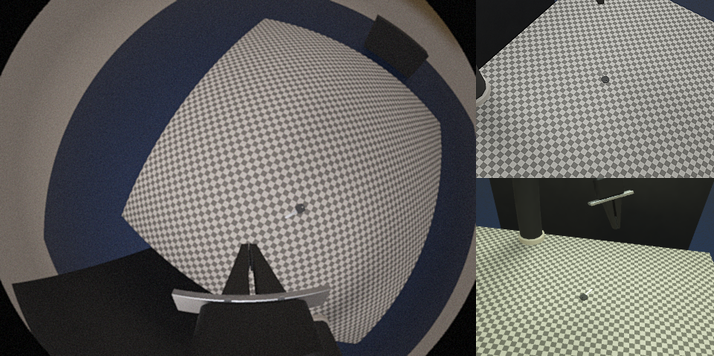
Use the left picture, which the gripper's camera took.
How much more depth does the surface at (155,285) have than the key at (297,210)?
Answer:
around 5.7 inches
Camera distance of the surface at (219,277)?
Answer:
around 12.9 inches
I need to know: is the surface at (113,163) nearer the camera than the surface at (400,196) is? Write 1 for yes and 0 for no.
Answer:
0
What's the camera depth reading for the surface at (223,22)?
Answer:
around 64.4 inches
